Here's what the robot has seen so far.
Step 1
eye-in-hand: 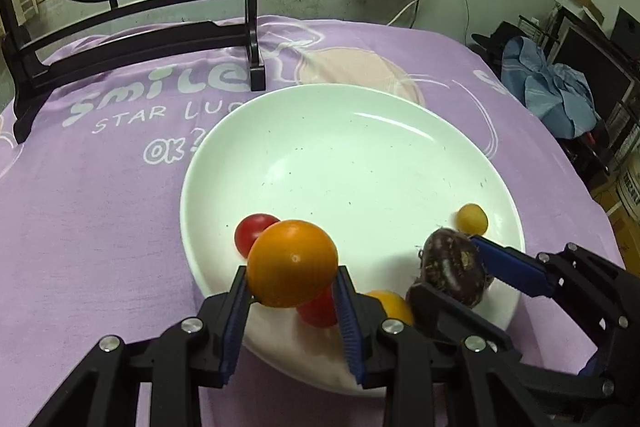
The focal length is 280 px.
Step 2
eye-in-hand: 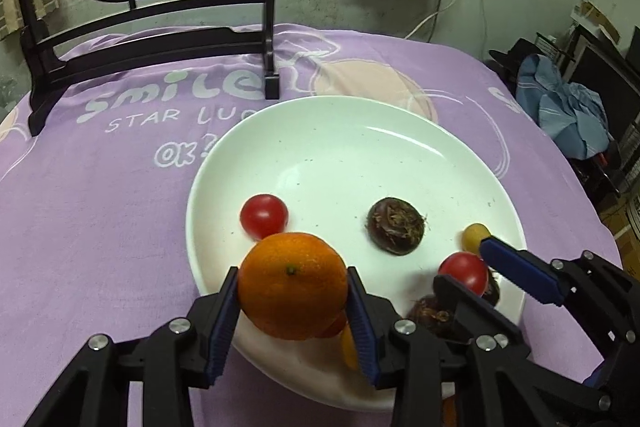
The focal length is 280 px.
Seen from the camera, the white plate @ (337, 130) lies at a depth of 10 inches.
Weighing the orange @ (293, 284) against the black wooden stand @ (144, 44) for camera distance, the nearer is the orange.
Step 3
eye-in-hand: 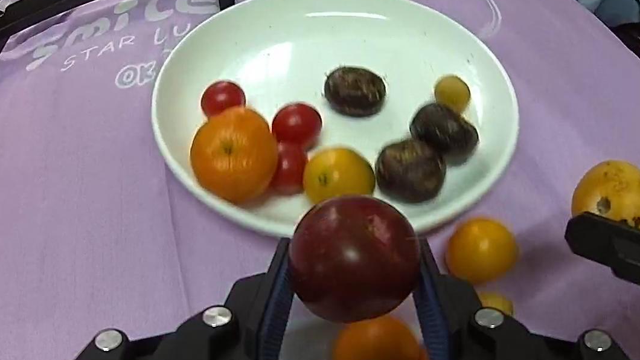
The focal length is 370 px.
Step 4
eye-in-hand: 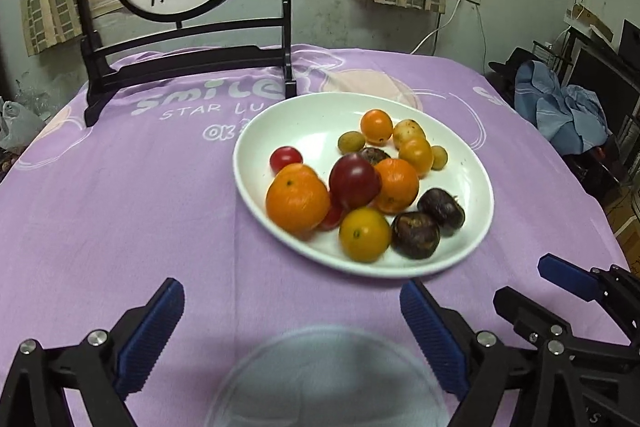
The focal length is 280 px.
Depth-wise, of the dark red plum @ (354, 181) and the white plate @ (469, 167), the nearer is the dark red plum.
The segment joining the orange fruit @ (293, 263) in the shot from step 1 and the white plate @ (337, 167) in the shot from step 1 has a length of 6 inches.
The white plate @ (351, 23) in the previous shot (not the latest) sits 13 inches from the camera.
